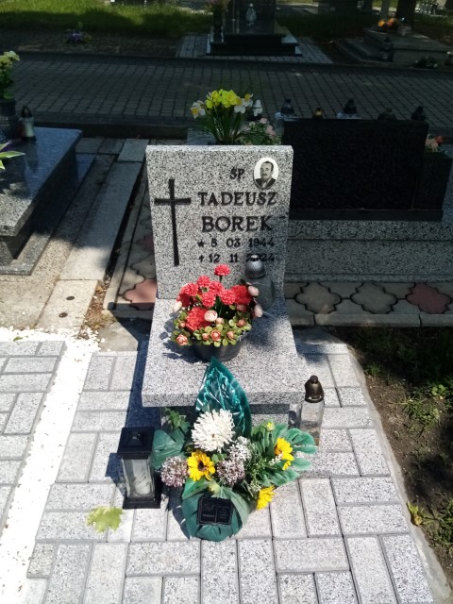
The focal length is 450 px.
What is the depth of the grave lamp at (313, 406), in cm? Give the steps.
Opposite edges: (312, 375), (317, 445)
Actual span ~ 24.3 cm
Span in pixels = sqrt((317 - 312)**2 + (445 - 375)**2) = 70 px
Distance = focal length * actual span / span in pixels = 450 * 24.3 / 70 = 156.2 cm
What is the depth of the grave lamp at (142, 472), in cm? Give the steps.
Opposite edges: (134, 427), (144, 508)
Actual span ~ 25.2 cm
Span in pixels = sqrt((144 - 134)**2 + (508 - 427)**2) = 82 px
Distance = focal length * actual span / span in pixels = 450 * 25.2 / 82 = 138.3 cm
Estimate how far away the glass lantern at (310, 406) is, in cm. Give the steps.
Opposite edges: (312, 375), (317, 445)
Actual span ~ 24.2 cm
Span in pixels = sqrt((317 - 312)**2 + (445 - 375)**2) = 70 px
Distance = focal length * actual span / span in pixels = 450 * 24.2 / 70 = 155.6 cm
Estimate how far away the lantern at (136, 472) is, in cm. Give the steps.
Opposite edges: (134, 426), (143, 508)
Actual span ~ 25.4 cm
Span in pixels = sqrt((143 - 134)**2 + (508 - 426)**2) = 82 px
Distance = focal length * actual span / span in pixels = 450 * 25.4 / 82 = 139.4 cm
